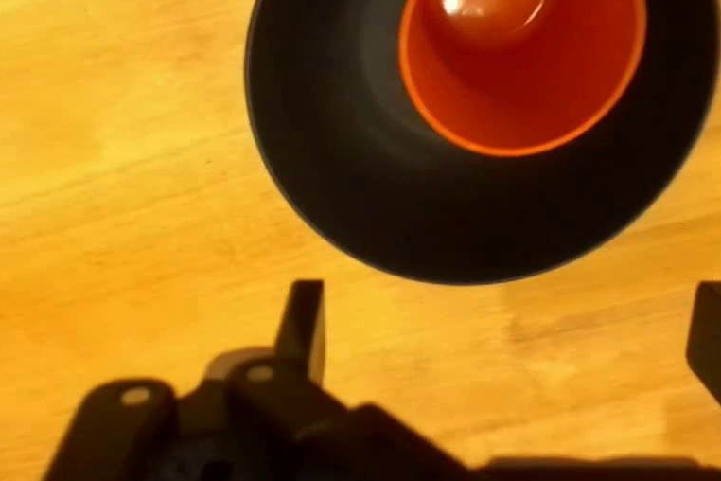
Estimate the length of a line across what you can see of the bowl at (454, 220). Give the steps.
Actual size ≈ 17.7 cm
Edge pixels: (245, 86), (714, 86)
Size in the image = 714 - 245 = 469 px
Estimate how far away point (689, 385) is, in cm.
43.2
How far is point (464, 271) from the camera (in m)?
0.31
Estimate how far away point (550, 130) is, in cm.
26.7
